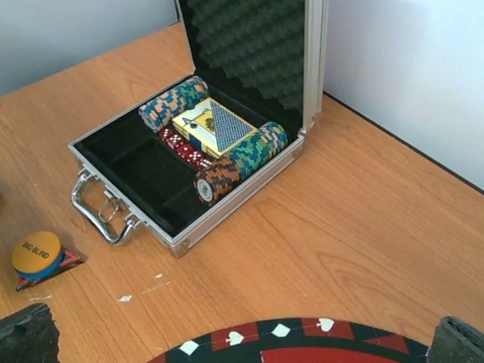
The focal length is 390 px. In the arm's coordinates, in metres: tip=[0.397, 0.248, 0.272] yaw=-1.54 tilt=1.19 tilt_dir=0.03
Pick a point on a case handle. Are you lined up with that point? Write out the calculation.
Case handle: at (97, 220)
Where the gripper would land, going straight down: below the image
Gap right in the image ≈ -0.168 m
Gap up in the image ≈ 0.218 m
Image right, in the arm's axes = (cos(yaw), sin(yaw)) = (cos(-1.54), sin(-1.54)) = (0.031, -1.000)
Image up, in the arm's axes = (-sin(yaw), cos(yaw)) = (1.000, 0.031)
Move = gap right · image right + gap up · image up = -0.168 · (0.031, -1.000) + 0.218 · (1.000, 0.031) = (0.213, 0.175) m
Goal = tip + move = (0.397, 0.248) + (0.213, 0.175) = (0.610, 0.423) m
Length of the move = √(0.213² + 0.175²) = 0.276 m
Lined up (within 0.02 m)? 0.276 ≥ 0.02, so no
